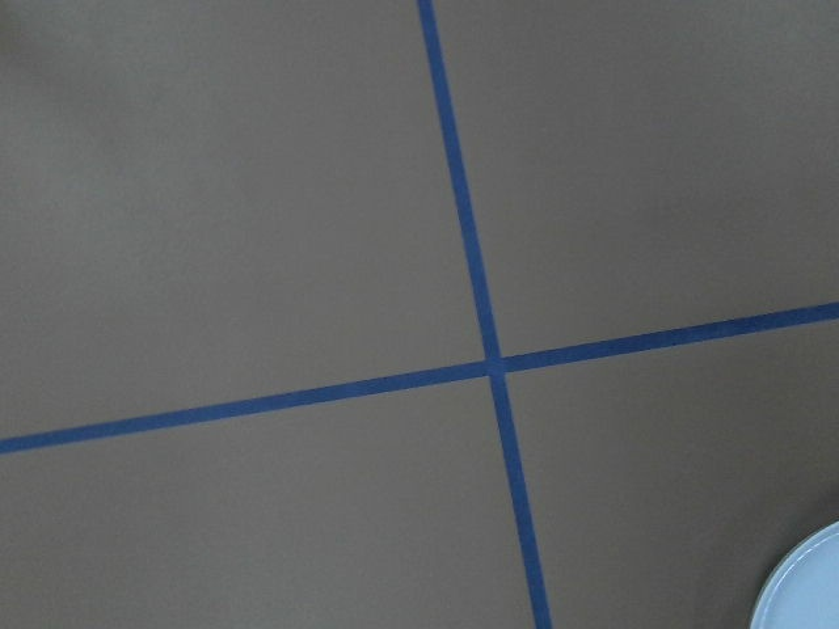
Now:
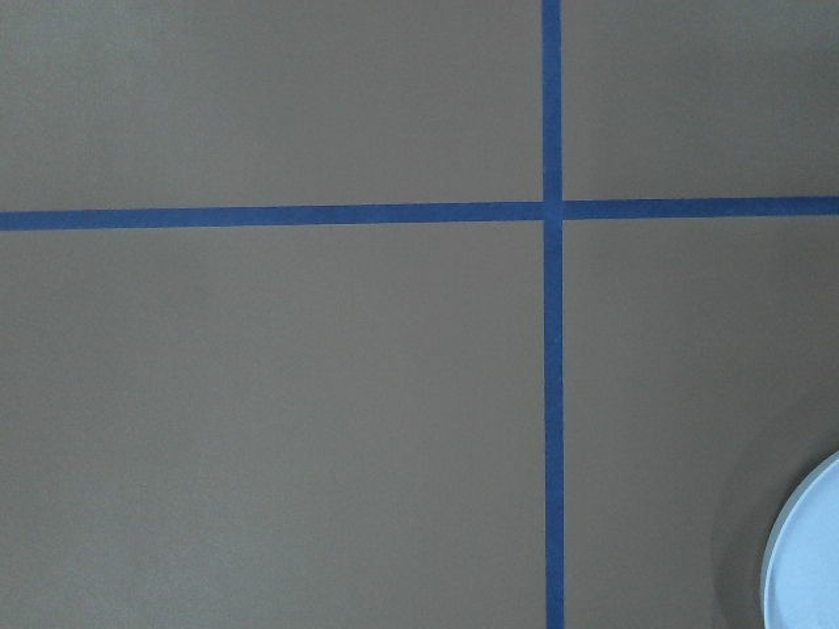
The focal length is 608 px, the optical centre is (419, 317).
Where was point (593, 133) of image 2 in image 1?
[517, 298]
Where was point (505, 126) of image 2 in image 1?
[444, 304]
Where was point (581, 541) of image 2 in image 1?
out of view
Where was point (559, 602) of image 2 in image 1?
out of view
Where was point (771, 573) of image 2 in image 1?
out of view
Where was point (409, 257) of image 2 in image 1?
[382, 422]
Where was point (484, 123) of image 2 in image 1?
[426, 304]
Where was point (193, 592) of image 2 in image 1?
out of view
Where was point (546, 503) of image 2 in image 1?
out of view
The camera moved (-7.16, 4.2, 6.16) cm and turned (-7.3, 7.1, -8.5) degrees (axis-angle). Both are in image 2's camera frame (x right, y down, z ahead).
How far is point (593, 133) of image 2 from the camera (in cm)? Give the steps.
Match in image 1: (517, 298)
Lens distortion: small
Corrected for the turn = (517, 298) rotated by (7.3, -7.1, 8.5) degrees = (449, 230)
Shift in x = 449 − 593 = -144 px
Pixels from centre = 449 − 419 = 30 px
Depth = (focal length × move right − pixels from centre × move ahead) / shift = (608 × (-7.16) − 30 × 6.16) / (-144) = (-4353.28 − 184.8) / (-144) = -4538.08 / (-144) = 31.5 cm
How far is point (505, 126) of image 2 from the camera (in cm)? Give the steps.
Match in image 1: (444, 304)
Lens distortion: small
Corrected for the turn = (444, 304) rotated by (7.3, -7.1, 8.5) degrees = (376, 224)
Shift in x = 376 − 505 = -129 px
Pixels from centre = 376 − 419 = -43 px
Depth = (focal length × move right − pixels from centre × move ahead) / shift = (608 × (-7.16) − (-43) × 6.16) / (-129) = (-4353.28 − (-264.88)) / (-129) = -4088.4 / (-129) = 31.7 cm
